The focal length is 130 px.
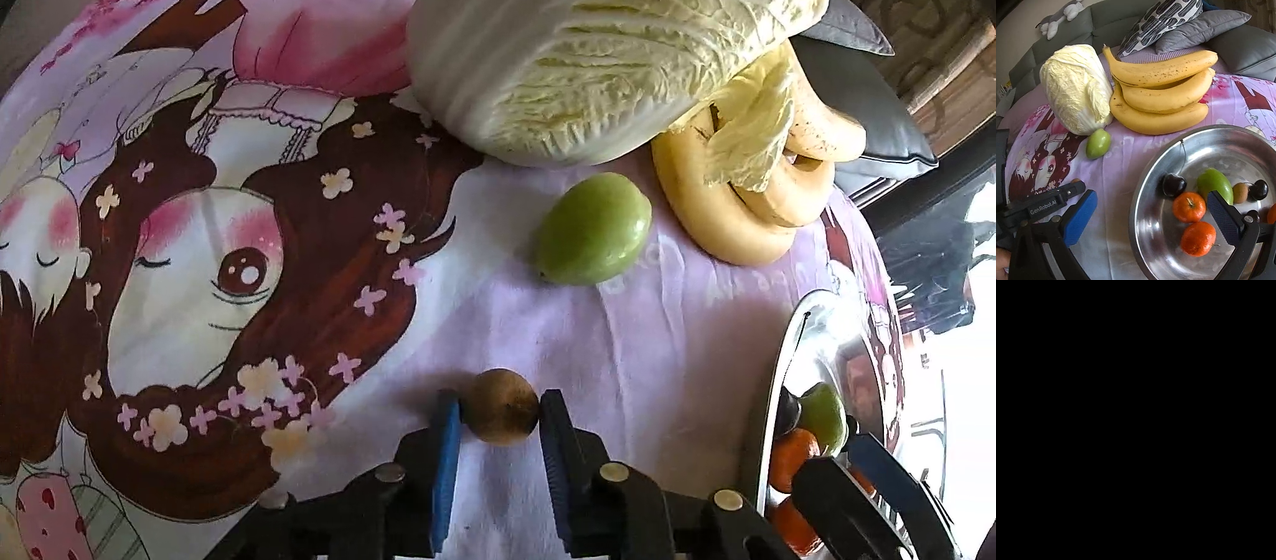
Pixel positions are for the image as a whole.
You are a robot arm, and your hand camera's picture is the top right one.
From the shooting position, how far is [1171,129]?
205 mm

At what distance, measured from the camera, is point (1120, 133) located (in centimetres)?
23.3

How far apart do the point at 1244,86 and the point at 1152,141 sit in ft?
0.962

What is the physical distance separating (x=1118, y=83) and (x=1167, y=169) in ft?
0.529

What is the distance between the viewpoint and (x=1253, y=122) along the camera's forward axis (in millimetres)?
175

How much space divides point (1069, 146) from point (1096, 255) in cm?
21.5

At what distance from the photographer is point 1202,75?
0.595ft

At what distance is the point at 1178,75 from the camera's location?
171 mm

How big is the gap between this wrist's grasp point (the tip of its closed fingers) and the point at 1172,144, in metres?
0.063

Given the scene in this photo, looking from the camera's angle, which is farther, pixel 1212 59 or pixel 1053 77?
pixel 1212 59

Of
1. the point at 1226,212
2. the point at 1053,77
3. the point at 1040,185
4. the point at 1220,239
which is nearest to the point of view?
the point at 1226,212

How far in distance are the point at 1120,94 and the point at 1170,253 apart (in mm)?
242

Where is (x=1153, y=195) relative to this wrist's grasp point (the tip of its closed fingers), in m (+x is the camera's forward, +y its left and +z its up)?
(0.025, -0.005, -0.019)

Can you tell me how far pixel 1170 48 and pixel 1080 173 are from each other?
18.71 inches

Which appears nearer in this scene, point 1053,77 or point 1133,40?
point 1053,77

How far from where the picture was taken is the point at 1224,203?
7.0 centimetres

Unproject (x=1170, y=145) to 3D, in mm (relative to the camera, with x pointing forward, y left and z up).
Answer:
(160, -43, -6)

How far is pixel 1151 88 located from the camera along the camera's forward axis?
195 mm

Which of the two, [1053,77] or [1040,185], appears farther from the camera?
[1040,185]

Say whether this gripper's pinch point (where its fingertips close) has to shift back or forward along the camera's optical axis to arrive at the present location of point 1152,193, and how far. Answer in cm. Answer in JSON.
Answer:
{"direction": "forward", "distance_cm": 2.4}

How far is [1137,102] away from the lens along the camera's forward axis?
0.618ft

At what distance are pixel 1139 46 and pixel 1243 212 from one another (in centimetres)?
56.4

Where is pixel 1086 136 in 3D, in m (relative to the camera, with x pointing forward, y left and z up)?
(0.263, 0.103, 0.009)

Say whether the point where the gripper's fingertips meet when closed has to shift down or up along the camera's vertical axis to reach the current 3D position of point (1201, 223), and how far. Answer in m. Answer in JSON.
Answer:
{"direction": "down", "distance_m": 0.037}

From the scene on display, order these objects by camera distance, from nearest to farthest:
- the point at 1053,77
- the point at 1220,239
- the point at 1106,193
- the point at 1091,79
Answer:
the point at 1220,239 < the point at 1053,77 < the point at 1091,79 < the point at 1106,193

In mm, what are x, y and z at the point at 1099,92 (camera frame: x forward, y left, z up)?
(170, 50, 66)

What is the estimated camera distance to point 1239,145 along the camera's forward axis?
0.149m
